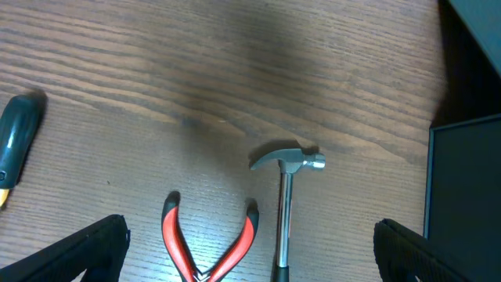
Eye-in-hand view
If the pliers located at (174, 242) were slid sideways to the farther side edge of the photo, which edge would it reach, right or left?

right

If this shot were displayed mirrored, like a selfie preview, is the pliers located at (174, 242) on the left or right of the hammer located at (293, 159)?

right

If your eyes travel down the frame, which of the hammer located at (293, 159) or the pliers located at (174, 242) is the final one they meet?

the pliers

